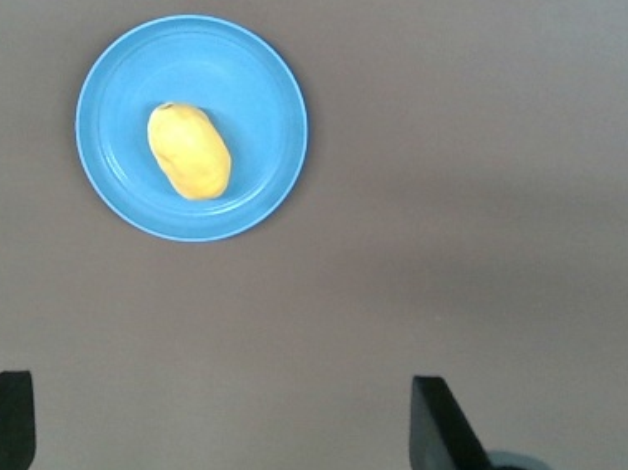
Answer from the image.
- Which word should go in the gap of 'in real life, the yellow potato at [191, 153] is ___ than the plate at [202, 62]', bigger or smaller?
Options: bigger | smaller
- smaller
- Should the camera pan right to bring the yellow potato at [191, 153] to the centre of the shot?
Options: yes | no
- no
- Which would take fewer copies to span the length of a table: the yellow potato at [191, 153] or the plate at [202, 62]?
Options: the plate | the yellow potato
- the plate
- If this photo were flipped horizontally, which side would the yellow potato at [191, 153] be on, right or left?
Options: left | right
- right
- Starting from the centre of the picture, which direction leads away from the plate at [202, 62], left or right?
Options: right | left
- right
